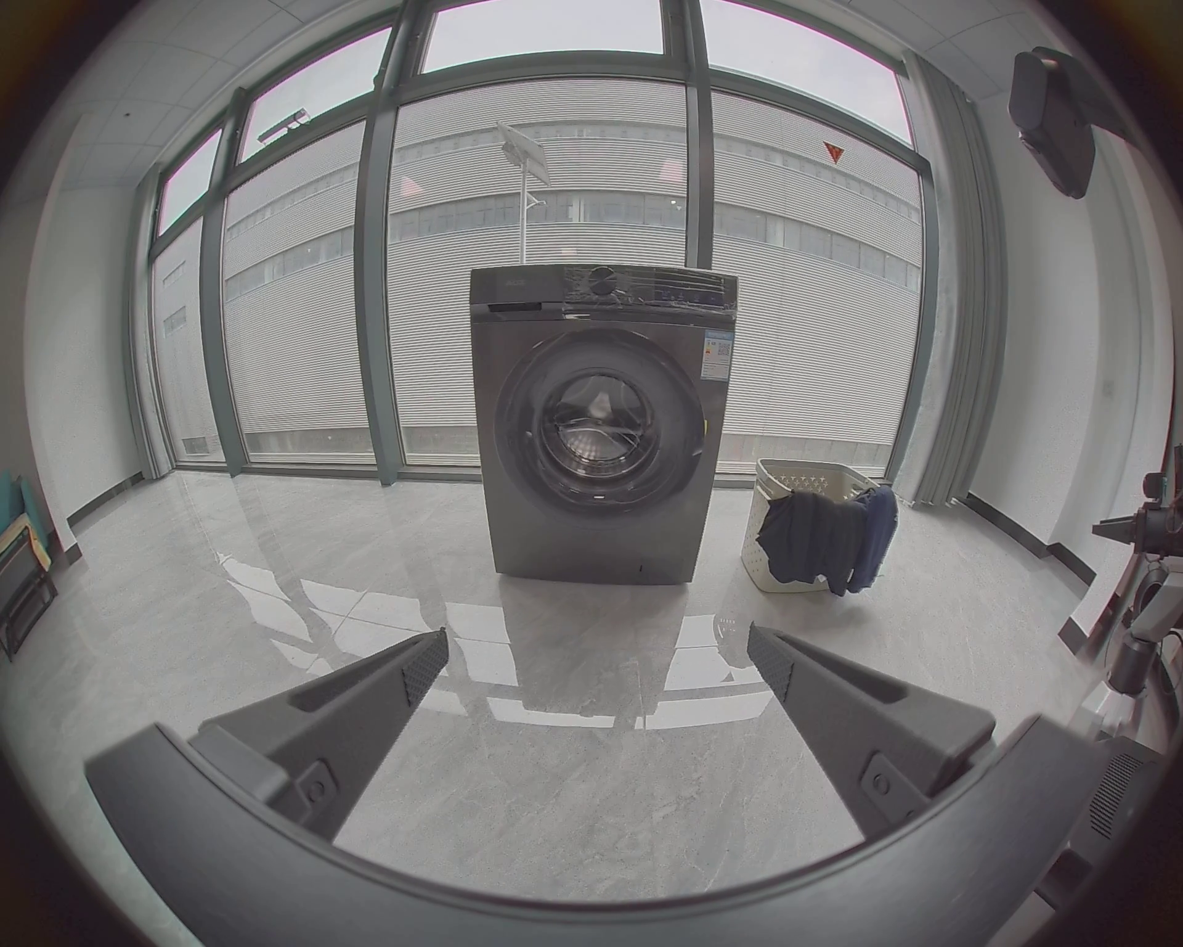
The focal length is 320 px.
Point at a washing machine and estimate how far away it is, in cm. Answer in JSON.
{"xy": [601, 370], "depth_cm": 68.3}
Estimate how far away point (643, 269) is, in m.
0.59
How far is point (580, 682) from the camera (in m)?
0.63
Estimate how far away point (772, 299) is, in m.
1.27
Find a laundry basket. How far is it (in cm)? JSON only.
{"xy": [832, 481], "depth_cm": 94.4}
